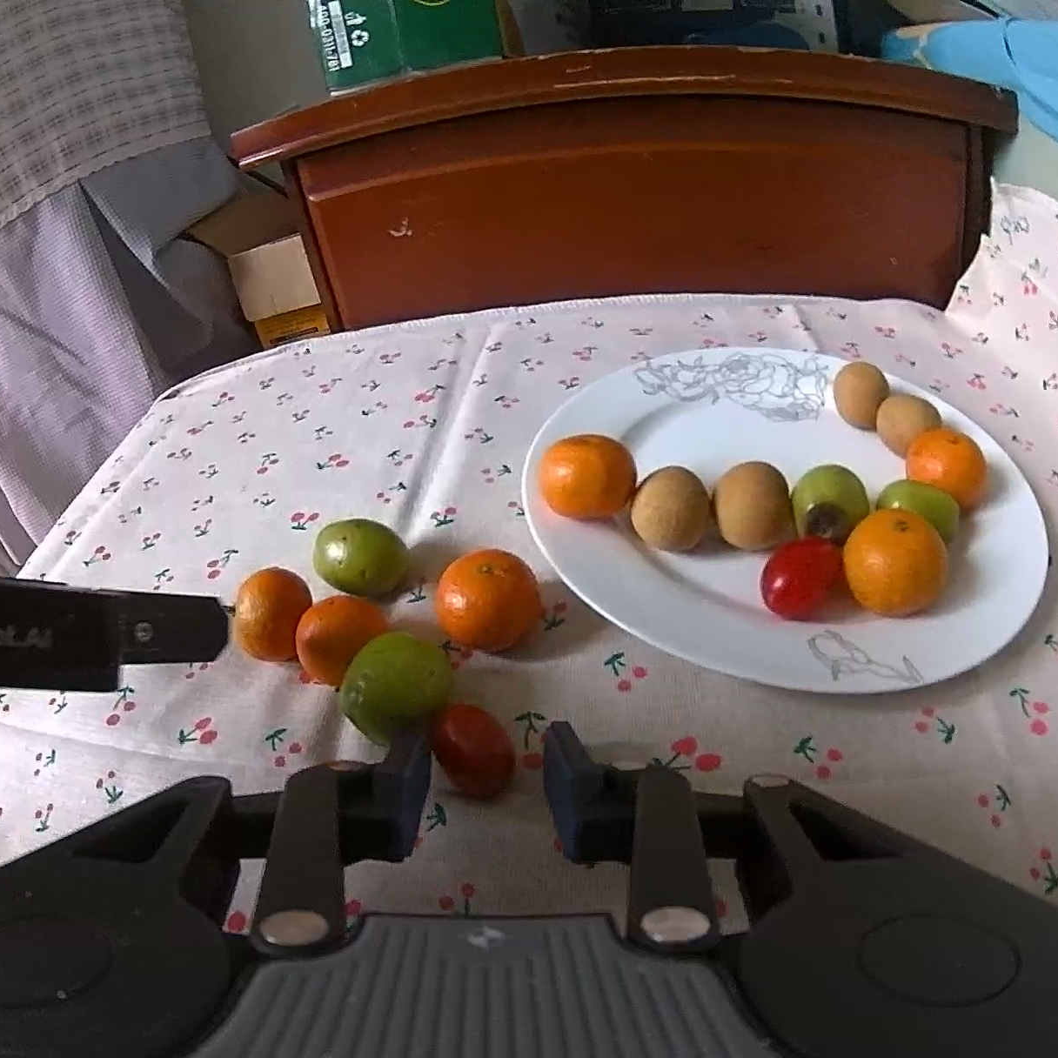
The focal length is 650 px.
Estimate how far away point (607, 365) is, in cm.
32.0
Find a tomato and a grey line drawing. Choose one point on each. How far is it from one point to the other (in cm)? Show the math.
Tomato: pixel (471, 744), depth ≈ 15.7 cm
Grey line drawing: pixel (828, 646), depth ≈ 16.2 cm
Offset in the image plane ≈ 10.2 cm
Depth offset = 16.2 − 15.7 = 0.5 cm
Straight-line distance = √(offset in the image plane² + depth offset²) = √(10.2² + 0.5²) = 10.2 cm
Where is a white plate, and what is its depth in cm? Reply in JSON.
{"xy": [702, 410], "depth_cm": 26.9}
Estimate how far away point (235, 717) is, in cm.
19.8
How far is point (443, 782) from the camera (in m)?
0.167
